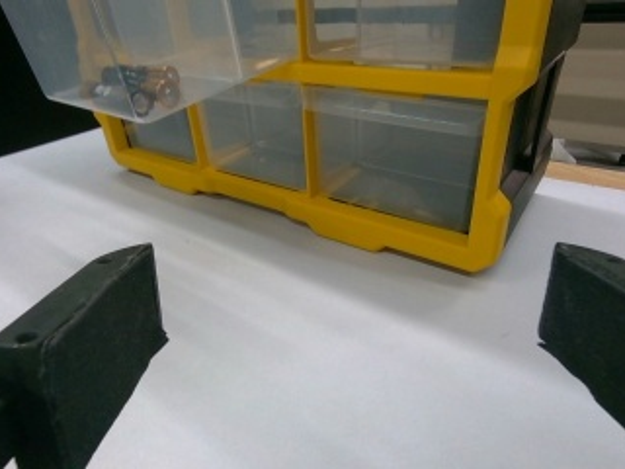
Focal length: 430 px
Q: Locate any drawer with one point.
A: [129, 47]
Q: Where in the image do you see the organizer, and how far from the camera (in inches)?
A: [370, 147], 10.7 inches
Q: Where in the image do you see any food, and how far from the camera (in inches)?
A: I can't see the food here.
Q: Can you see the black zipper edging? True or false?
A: false
